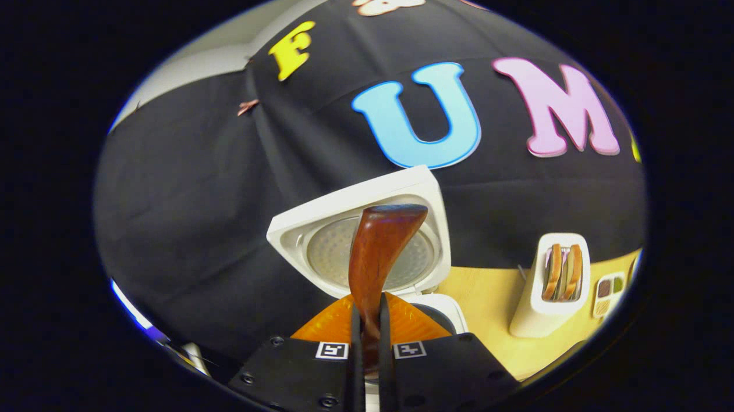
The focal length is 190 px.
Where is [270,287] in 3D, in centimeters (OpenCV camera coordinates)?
(-49.6, 47.2, 77.5)

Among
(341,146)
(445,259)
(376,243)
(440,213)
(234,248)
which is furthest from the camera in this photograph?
(234,248)

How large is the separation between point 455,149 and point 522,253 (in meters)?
0.409

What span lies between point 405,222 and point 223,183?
96.5cm

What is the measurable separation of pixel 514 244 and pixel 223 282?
120.0 centimetres

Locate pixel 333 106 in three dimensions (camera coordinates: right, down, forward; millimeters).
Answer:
(-113, -379, 537)

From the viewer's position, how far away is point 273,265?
0.856m

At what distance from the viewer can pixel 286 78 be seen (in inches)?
20.45

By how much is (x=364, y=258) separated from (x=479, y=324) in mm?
434

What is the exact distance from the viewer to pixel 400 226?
87 mm

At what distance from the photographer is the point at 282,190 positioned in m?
0.779

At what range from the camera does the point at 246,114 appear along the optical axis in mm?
653

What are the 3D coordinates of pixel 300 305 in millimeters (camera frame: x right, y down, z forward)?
(-358, 600, 813)

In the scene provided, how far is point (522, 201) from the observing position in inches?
14.43

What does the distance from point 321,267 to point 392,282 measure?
0.117 metres

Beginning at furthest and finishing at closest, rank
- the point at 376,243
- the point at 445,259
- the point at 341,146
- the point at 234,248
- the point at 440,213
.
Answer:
the point at 234,248 → the point at 341,146 → the point at 445,259 → the point at 440,213 → the point at 376,243

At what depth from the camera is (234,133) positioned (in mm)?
704

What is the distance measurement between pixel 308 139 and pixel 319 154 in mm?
79

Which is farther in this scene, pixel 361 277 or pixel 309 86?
pixel 309 86

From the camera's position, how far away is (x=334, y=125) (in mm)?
570

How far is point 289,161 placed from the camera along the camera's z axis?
0.696 m

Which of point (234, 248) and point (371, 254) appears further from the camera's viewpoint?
point (234, 248)

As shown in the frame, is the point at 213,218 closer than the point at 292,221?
No
